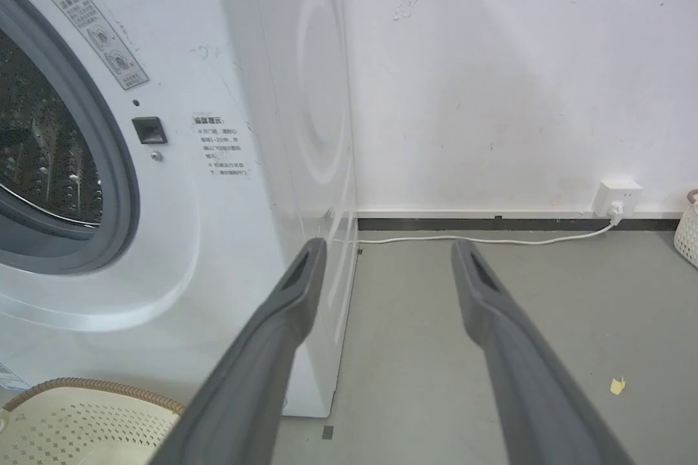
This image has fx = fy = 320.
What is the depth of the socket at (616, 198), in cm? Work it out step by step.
True size: about 10.9 cm
Opposite edges: (595, 198), (639, 199)
Size in pixels = sqrt((639 - 595)^2 + (199 - 198)^2) = 44 px
Distance = focal length * true size / size in pixels = 320 * 10.9 / 44 = 79.3 cm
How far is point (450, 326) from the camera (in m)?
0.67
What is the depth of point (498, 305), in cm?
8.3
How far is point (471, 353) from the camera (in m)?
0.62
